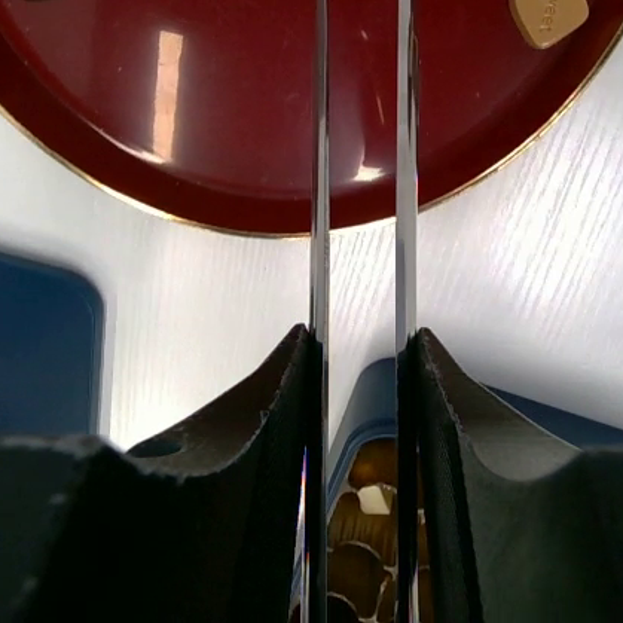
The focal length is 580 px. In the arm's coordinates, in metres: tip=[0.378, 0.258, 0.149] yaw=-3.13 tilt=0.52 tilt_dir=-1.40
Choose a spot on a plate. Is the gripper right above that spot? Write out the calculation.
Plate: at (161, 78)
Going straight down, the gripper lands at: (390, 222)
Error right in the image ≈ -0.102 m
Error up in the image ≈ 0.057 m
Image right, in the arm's axes = (cos(yaw), sin(yaw)) = (cos(-3.13), sin(-3.13)) = (-1.000, -0.012)
Image up, in the arm's axes = (-sin(yaw), cos(yaw)) = (0.012, -1.000)
Move = error right · image right + error up · image up = -0.102 · (-1.000, -0.012) + 0.057 · (0.012, -1.000) = (0.103, -0.056) m
Goal = tip + move = (0.378, 0.258) + (0.103, -0.056) = (0.481, 0.202) m
Distance to move = √(0.103² + (-0.056)²) = 0.117 m
Lined up (within 0.02 m)? 0.117 ≥ 0.02, so no
